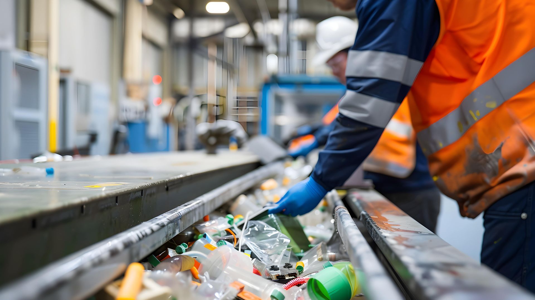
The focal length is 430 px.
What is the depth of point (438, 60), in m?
1.168
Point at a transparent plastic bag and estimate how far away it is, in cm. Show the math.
Position in the image: (265, 242)
Opposite edges: (247, 224), (282, 256)
Apparent span = √((282 - 247)² + (256 - 224)²) = 47 px
Real span ≈ 12.6 cm
Distance from the camera = focal length × real span / apparent span = 430 × 12.6 / 47 = 115.3 cm
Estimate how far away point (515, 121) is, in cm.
106.5
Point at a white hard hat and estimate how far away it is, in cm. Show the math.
Position in the image: (334, 37)
Opposite edges: (313, 62), (350, 19)
Apparent span = √((350 - 313)² + (62 - 19)²) = 57 px
Real span ≈ 30.9 cm
Distance from the camera = focal length × real span / apparent span = 430 × 30.9 / 57 = 233.1 cm
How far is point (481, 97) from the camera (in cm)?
110.7
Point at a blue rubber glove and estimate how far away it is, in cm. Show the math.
Position in the image: (300, 198)
Opposite edges: (270, 213), (322, 187)
Apparent span = √((322 - 270)² + (213 - 187)²) = 58 px
Real span ≈ 16.4 cm
Distance from the camera = focal length × real span / apparent span = 430 × 16.4 / 58 = 121.6 cm
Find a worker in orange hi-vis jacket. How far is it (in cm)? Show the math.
Position in the image: (391, 146)
Opposite edges: (316, 27), (433, 230)
Apparent span = √((433 - 316)² + (230 - 27)²) = 234 px
Real span ≈ 97.4 cm
Distance from the camera = focal length × real span / apparent span = 430 × 97.4 / 234 = 179.0 cm
